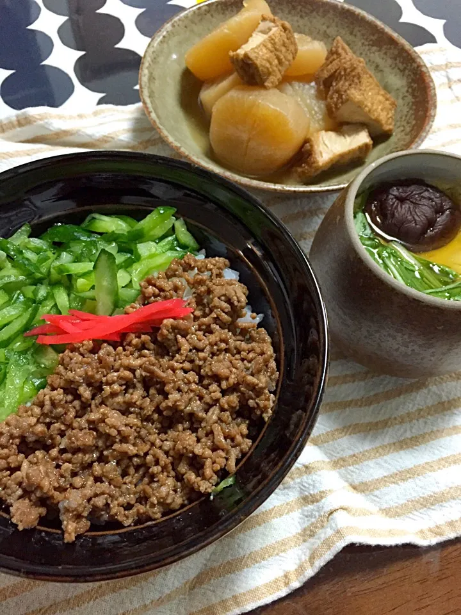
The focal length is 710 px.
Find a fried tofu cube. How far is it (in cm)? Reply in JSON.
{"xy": [332, 150], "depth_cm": 35.3}
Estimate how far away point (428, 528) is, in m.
0.297
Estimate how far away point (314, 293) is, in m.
0.287
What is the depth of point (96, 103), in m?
0.397
